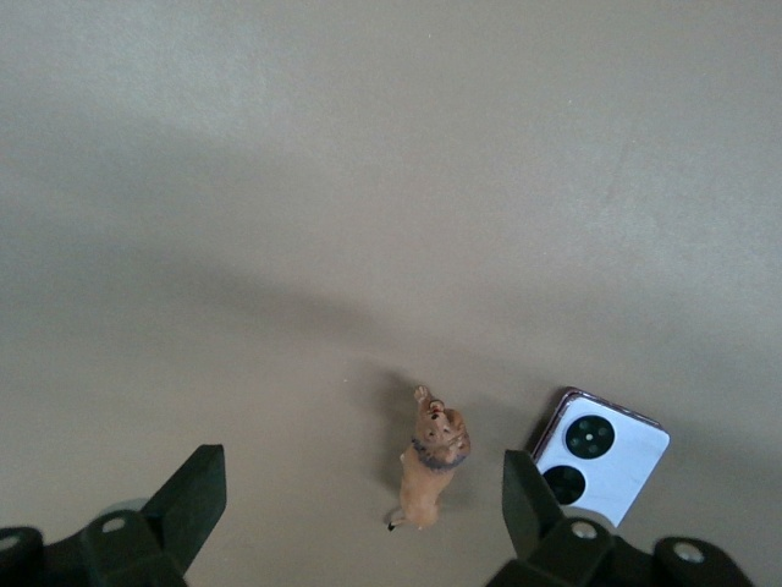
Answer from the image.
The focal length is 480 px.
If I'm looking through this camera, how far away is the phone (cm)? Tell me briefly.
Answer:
The distance between the lens and the phone is 30.8 cm.
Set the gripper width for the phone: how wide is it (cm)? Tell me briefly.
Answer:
In reality, the phone is 7.7 cm wide.
